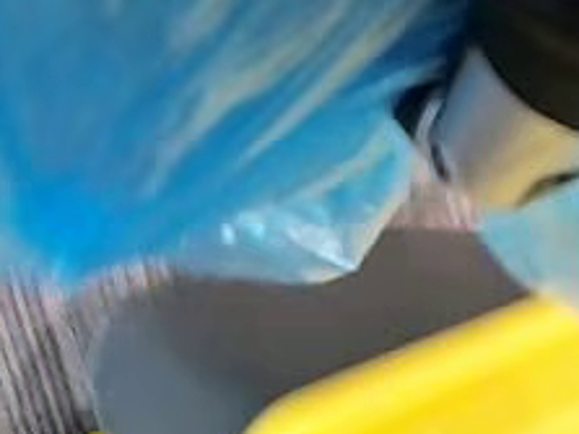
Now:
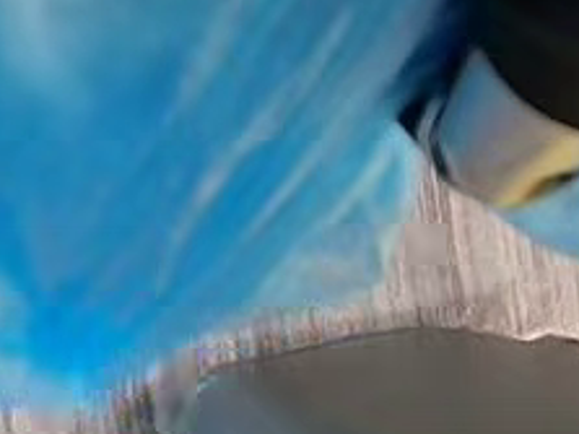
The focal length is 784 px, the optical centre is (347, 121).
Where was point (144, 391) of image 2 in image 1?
[47, 334]
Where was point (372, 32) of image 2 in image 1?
moved
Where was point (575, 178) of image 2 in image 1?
on the gripper
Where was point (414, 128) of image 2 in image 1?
on the gripper
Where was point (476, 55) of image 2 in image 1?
on the gripper
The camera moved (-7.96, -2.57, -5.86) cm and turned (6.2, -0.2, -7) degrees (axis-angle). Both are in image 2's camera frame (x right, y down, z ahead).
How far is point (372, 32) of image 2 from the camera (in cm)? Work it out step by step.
In image 1: it moved, so can't triangulate
Depth by eye ≈ 11.0 cm
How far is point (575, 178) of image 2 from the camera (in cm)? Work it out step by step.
In image 1: it moves with the camera, so can't triangulate
Depth by eye ≈ 10.3 cm
